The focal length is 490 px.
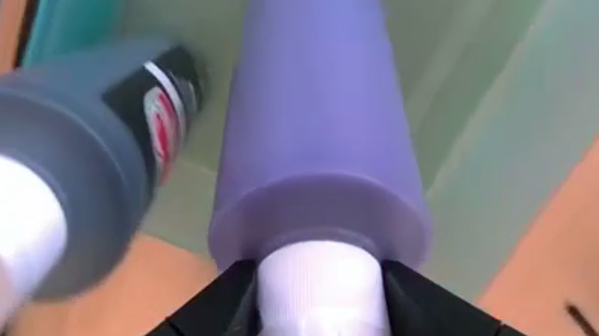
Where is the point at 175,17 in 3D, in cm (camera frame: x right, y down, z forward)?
(-5.4, -6.5, 21.1)

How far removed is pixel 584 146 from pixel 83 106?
232 millimetres

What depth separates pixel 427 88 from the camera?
0.230m

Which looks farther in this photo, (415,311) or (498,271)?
(498,271)

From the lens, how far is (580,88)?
233mm

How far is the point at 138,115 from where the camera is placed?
119 mm

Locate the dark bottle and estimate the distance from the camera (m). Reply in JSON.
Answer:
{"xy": [41, 178], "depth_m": 0.088}

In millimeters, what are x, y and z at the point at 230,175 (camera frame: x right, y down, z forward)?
(-16, 2, 109)

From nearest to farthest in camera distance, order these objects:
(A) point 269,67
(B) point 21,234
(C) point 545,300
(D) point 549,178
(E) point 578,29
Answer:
1. (B) point 21,234
2. (A) point 269,67
3. (E) point 578,29
4. (D) point 549,178
5. (C) point 545,300

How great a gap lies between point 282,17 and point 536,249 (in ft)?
0.651

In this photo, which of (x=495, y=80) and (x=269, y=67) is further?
(x=495, y=80)

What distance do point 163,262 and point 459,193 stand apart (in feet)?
0.517

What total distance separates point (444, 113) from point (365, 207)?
5.88 inches

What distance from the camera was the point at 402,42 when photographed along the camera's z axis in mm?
222

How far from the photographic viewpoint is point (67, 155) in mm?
91

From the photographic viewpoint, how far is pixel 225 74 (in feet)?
0.728

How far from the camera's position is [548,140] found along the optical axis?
0.793 feet

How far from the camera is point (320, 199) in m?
0.098
